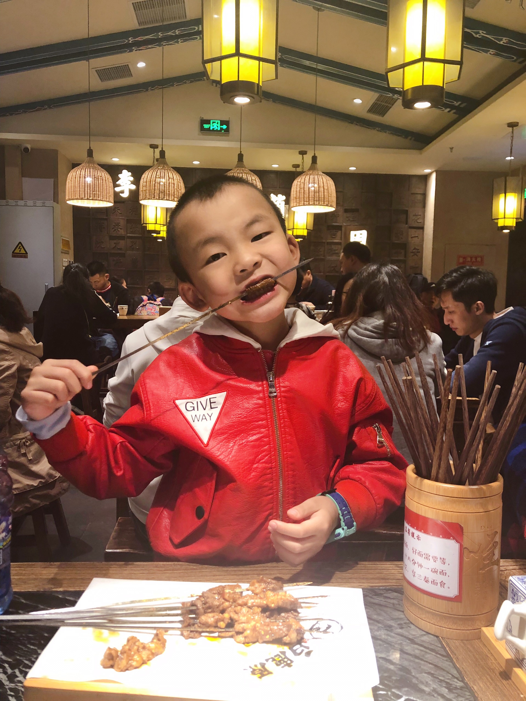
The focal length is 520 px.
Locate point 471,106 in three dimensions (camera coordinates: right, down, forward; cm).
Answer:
(246, -288, 617)

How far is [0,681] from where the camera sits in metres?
0.59

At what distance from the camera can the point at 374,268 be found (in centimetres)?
222

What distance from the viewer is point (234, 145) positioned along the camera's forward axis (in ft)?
25.0

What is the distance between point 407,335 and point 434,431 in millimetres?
1419

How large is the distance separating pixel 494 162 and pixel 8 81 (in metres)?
6.96

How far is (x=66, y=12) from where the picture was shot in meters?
5.46

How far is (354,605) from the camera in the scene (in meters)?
0.72

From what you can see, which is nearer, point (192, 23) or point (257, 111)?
point (192, 23)

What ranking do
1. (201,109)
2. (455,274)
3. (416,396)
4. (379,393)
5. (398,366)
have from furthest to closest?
(201,109), (455,274), (398,366), (379,393), (416,396)

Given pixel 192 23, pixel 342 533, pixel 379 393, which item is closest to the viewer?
pixel 342 533

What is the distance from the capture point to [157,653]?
61 cm

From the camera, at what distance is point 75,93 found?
7.35 metres

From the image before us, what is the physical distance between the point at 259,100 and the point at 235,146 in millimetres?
5294

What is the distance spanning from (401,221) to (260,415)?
8.50m

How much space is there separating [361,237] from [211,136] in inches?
105

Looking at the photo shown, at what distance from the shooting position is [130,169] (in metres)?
8.83

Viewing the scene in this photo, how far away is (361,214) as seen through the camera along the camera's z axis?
881cm

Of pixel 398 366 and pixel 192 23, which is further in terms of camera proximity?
pixel 192 23

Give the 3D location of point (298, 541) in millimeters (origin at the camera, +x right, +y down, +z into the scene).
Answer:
(55, 296, 812)

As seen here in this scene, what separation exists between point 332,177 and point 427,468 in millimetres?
8726

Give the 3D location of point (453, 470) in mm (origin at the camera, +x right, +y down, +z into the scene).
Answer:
(255, 161, 699)

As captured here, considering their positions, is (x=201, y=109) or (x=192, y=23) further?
(x=201, y=109)
